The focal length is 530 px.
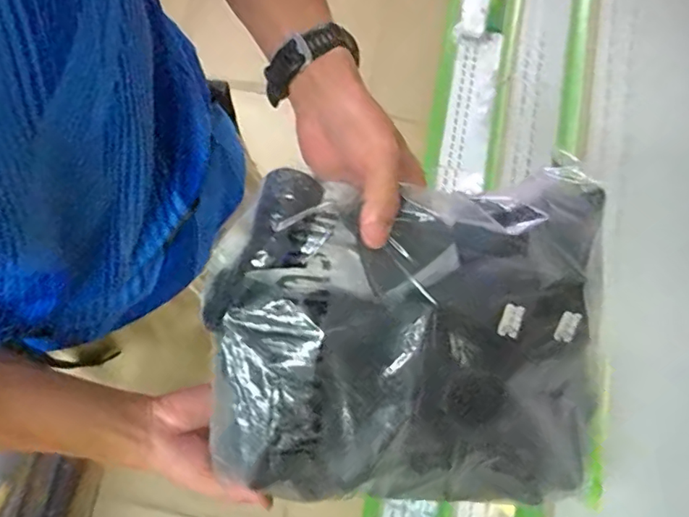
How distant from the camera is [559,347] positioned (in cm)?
40.9

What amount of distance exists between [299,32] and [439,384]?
26.9cm

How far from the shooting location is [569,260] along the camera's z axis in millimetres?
383

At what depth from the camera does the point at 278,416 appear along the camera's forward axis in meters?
0.370

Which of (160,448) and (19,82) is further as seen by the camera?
(160,448)

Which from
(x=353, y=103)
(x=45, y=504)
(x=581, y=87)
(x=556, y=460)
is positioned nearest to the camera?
(x=353, y=103)

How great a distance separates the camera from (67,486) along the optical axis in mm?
1174

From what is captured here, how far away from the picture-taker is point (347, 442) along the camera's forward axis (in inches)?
15.18

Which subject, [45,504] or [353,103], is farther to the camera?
[45,504]

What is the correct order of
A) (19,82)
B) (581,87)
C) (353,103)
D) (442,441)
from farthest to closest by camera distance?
(581,87), (442,441), (353,103), (19,82)

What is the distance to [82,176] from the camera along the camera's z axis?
326 mm

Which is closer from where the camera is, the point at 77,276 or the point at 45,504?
the point at 77,276

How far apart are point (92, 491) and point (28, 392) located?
3.475ft

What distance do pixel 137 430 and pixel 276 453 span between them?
137mm

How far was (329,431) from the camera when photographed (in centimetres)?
37.9

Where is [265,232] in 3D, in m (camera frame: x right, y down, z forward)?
(-0.057, -0.018, 0.382)

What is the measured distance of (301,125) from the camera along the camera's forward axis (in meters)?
0.399

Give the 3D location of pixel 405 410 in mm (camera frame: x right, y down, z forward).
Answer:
(44, 112, 385)

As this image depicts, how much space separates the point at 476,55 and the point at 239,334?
1337mm

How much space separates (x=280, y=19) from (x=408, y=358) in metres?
0.255

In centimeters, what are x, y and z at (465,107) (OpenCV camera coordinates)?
(33.0, -41.2, 148.8)

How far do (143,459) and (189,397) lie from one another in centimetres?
6.1

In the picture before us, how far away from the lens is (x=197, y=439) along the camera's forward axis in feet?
1.449
